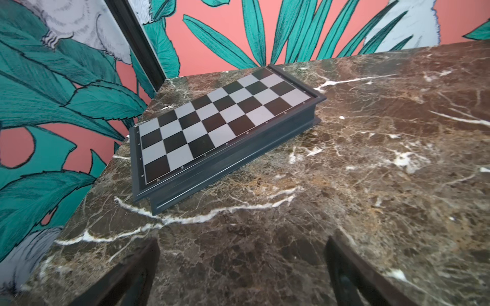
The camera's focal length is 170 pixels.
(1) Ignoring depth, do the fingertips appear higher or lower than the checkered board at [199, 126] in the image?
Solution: lower
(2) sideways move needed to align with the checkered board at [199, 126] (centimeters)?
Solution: left by 5.5
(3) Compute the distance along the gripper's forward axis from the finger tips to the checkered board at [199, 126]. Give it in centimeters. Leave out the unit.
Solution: 16.1
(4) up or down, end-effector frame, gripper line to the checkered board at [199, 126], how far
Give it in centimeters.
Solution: up by 0.6
